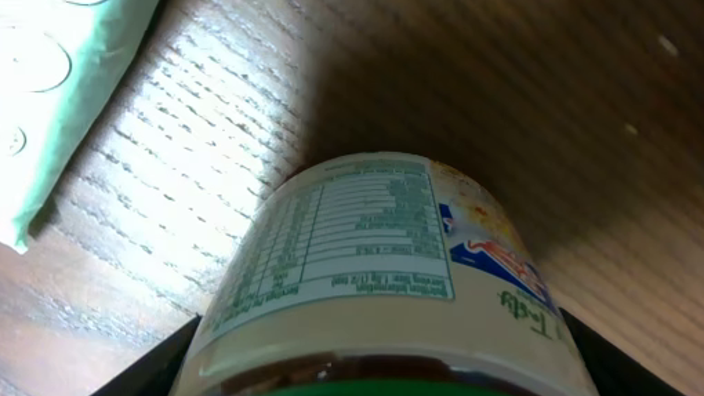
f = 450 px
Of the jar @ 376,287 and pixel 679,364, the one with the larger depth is pixel 679,364.
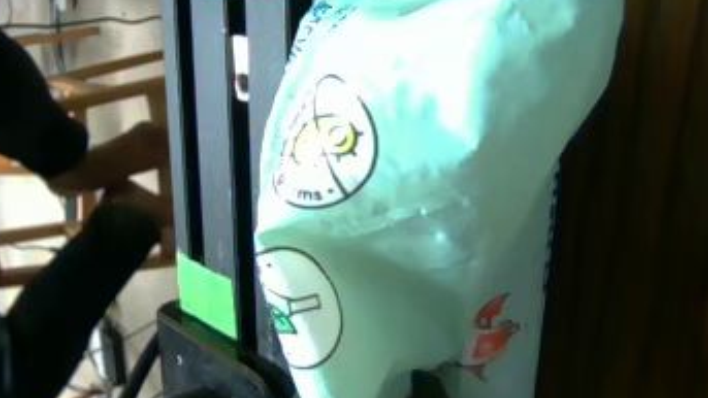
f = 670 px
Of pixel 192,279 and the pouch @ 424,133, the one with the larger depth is pixel 192,279.
